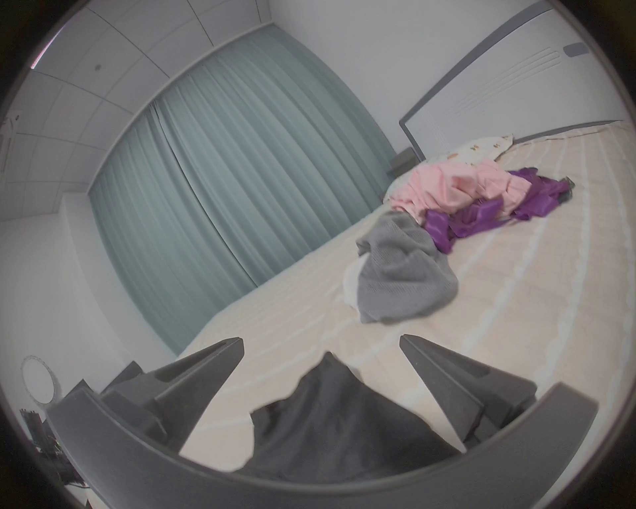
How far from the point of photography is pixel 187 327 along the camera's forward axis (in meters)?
1.518

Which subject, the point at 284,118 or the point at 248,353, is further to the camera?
the point at 284,118

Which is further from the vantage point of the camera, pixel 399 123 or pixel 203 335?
pixel 399 123

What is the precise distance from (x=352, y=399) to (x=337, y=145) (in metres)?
1.582

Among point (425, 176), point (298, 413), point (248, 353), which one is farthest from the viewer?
point (248, 353)

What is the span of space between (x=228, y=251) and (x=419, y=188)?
1477 mm

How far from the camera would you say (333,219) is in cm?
139.5

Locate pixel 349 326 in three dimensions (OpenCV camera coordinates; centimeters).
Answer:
(5.0, 11.0, 25.0)

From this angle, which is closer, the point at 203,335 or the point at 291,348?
the point at 291,348

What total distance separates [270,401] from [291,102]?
6.031 ft

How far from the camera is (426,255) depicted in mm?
197

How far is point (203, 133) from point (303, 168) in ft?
3.346

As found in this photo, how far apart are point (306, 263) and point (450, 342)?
2.552ft

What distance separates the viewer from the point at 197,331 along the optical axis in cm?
152.9

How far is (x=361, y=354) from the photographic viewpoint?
188 mm

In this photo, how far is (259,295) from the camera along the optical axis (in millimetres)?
883

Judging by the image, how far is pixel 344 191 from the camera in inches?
53.66

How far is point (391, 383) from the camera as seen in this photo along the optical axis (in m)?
0.133

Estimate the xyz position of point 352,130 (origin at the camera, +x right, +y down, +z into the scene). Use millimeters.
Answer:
(313, -1089, 1295)

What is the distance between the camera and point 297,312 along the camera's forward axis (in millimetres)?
408

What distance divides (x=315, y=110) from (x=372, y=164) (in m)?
0.692

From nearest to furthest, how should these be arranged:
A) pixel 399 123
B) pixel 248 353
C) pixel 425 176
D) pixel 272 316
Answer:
pixel 425 176 → pixel 248 353 → pixel 272 316 → pixel 399 123

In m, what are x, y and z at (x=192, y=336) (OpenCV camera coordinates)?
(-1.395, 0.914, 1.541)
